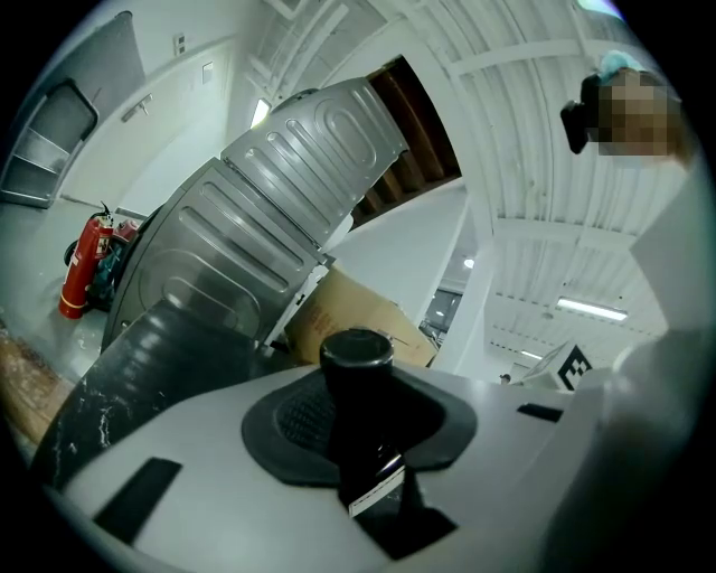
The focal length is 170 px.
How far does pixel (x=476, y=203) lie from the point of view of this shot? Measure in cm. 145.6 cm
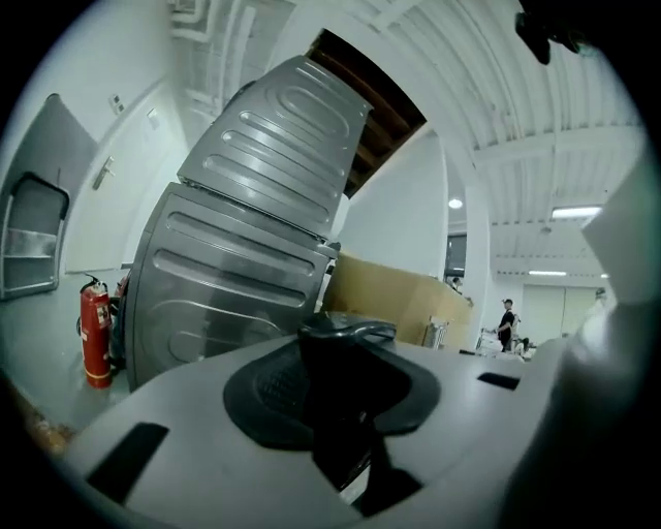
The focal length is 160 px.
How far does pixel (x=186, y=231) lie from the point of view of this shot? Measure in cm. 28.7 cm
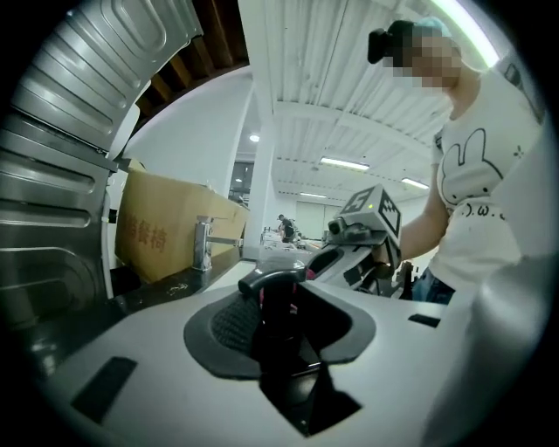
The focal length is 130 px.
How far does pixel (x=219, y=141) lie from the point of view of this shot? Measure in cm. 102.3 cm
